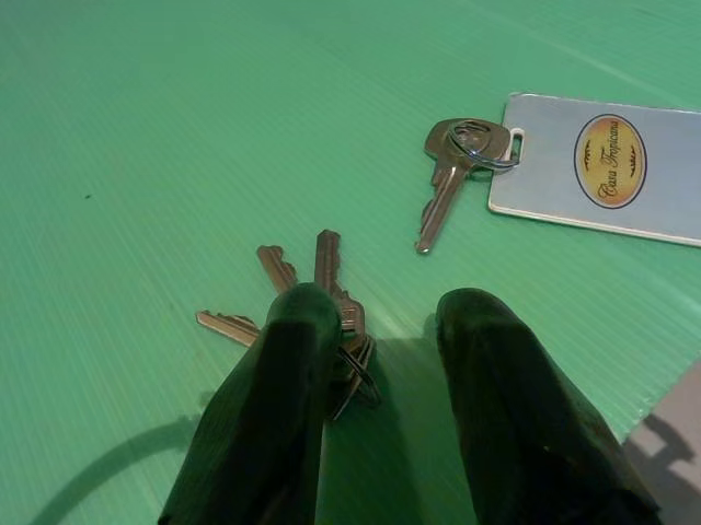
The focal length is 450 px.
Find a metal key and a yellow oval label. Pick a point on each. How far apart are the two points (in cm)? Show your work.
Metal key: at (463, 144), depth ≈ 15.3 cm
Yellow oval label: at (609, 152), depth ≈ 14.8 cm
Gap across the image ≈ 4.8 cm
Depth gap = 15.3 - 14.8 = 0.5 cm
Distance = √(gap across the image² + depth gap²) = √(4.8² + 0.5²) = 4.8 cm
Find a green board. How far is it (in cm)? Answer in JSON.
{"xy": [181, 133], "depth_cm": 18.7}
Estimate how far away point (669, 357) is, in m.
0.12
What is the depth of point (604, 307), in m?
0.12
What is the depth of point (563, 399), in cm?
6.6
